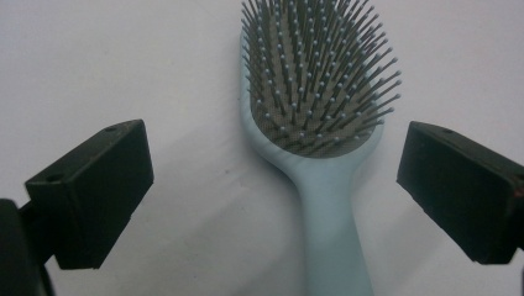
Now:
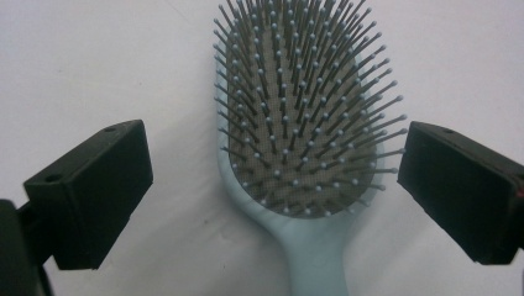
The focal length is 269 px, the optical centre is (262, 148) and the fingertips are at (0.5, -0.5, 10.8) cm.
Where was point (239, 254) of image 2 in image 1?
[256, 199]
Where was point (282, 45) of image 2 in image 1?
[298, 26]
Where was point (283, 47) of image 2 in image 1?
[298, 28]
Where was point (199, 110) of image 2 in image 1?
[224, 83]
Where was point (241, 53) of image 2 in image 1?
[262, 33]
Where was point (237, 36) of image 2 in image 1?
[261, 20]
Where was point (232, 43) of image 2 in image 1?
[257, 25]
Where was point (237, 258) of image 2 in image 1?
[255, 202]
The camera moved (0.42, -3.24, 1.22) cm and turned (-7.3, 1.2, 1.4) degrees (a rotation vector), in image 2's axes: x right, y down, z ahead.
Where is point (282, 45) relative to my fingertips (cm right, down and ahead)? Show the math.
Match in image 1: (298, 26)
Lens distortion: small
With the camera's turn undone = (298, 26) rotated by (7.3, -1.2, -1.4) degrees = (291, -19)
Shift in y = -19 − 45 = -64 px
Pixels from centre = -19 − 148 = -167 px
Depth = (focal length × move down − pixels from centre × move ahead) / shift = (269 × (-3.24) − (-167) × 1.22) / (-64) = (-871.56 − (-203.74)) / (-64) = -667.82 / (-64) = 10.4 cm
Right of the camera = (x − centre x) × depth / focal length = (282 − 262) × 10.4 / 269 = 0.8 cm
Down from the camera = (y − centre y) × depth / focal length = (45 − 148) × 10.4 / 269 = -4.0 cm
Offset = (right, down, depth) − fingertips = (0.8, -4.0, 10.4) − (0.5, -0.5, 10.8) = (0.3, -3.5, -0.4) cm
Would closing now pinch that exact spot? no
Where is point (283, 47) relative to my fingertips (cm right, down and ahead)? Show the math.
Match in image 1: (298, 28)
Lens distortion: small
With the camera's turn undone = (298, 28) rotated by (7.3, -1.2, -1.4) degrees = (291, -16)
Shift in y = -16 − 47 = -63 px
Pixels from centre = -16 − 148 = -164 px
Depth = (focal length × move down − pixels from centre × move ahead) / shift = (269 × (-3.24) − (-164) × 1.22) / (-63) = (-871.56 − (-200.08)) / (-63) = -671.48 / (-63) = 10.7 cm
Right of the camera = (x − centre x) × depth / focal length = (283 − 262) × 10.7 / 269 = 0.8 cm
Down from the camera = (y − centre y) × depth / focal length = (47 − 148) × 10.7 / 269 = -4.0 cm
Offset = (right, down, depth) − fingertips = (0.8, -4.0, 10.7) − (0.5, -0.5, 10.8) = (0.3, -3.5, -0.1) cm
Would closing now pinch that exact spot? no
